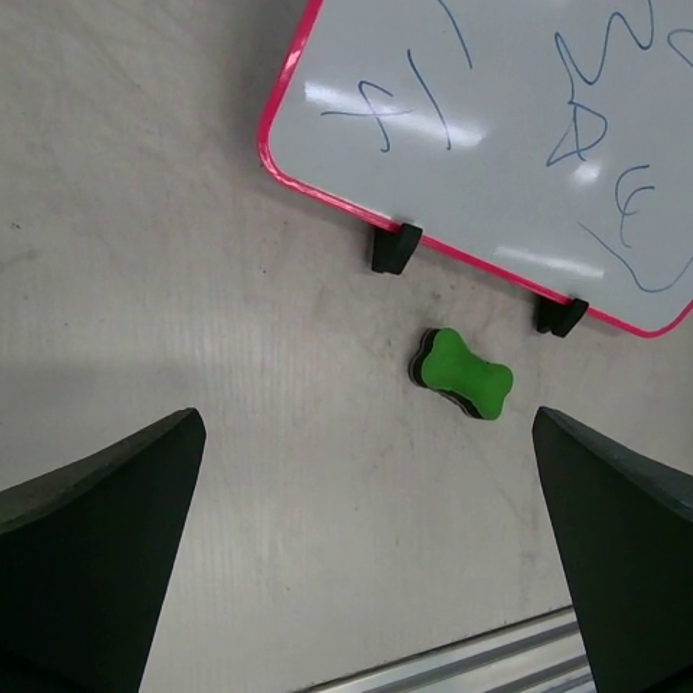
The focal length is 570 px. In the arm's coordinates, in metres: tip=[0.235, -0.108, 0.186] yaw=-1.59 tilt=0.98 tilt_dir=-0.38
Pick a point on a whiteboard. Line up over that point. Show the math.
Whiteboard: at (598, 150)
Where the gripper would land: (216, 386)
Error right in the image ≈ 0.203 m
Error up in the image ≈ 0.138 m
Image right, in the arm's axes = (cos(yaw), sin(yaw)) = (cos(-1.59), sin(-1.59)) = (-0.019, -1.000)
Image up, in the arm's axes = (-sin(yaw), cos(yaw)) = (1.000, -0.019)
Move = error right · image right + error up · image up = 0.203 · (-0.019, -1.000) + 0.138 · (1.000, -0.019) = (0.134, -0.206) m
Target = tip + move = (0.235, -0.108) + (0.134, -0.206) = (0.369, -0.314) m
Distance to move = √(0.134² + (-0.206)²) = 0.246 m
Lined up to begin with (within 0.02 m)? 0.246 ≥ 0.02, so no
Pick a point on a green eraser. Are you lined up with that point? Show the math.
Green eraser: at (445, 367)
Where the gripper would land: (216, 386)
Error right in the image ≈ 0.141 m
Error up in the image ≈ 0.010 m
Image right, in the arm's axes = (cos(yaw), sin(yaw)) = (cos(-1.59), sin(-1.59)) = (-0.019, -1.000)
Image up, in the arm's axes = (-sin(yaw), cos(yaw)) = (1.000, -0.019)
Move = error right · image right + error up · image up = 0.141 · (-0.019, -1.000) + 0.010 · (1.000, -0.019) = (0.007, -0.141) m
Target = tip + move = (0.235, -0.108) + (0.007, -0.141) = (0.242, -0.249) m
Distance to move = √(0.007² + (-0.141)²) = 0.141 m
Lined up (within 0.02 m)? 0.141 ≥ 0.02, so no
